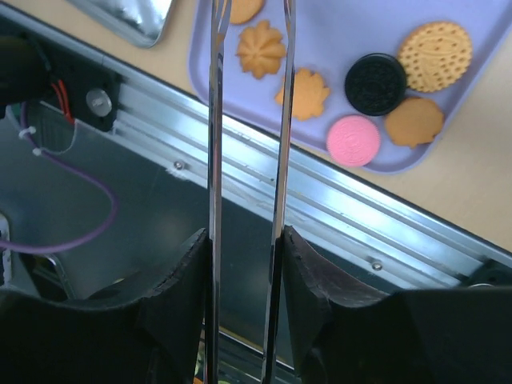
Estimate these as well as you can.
Would the horizontal pixel coordinate of the centre be larger than that of the tray at (338, 32)? Answer: No.
If you pull the tray at (338, 32) toward the centre of the photo, on which side of it are you, right or left? Answer: Left.
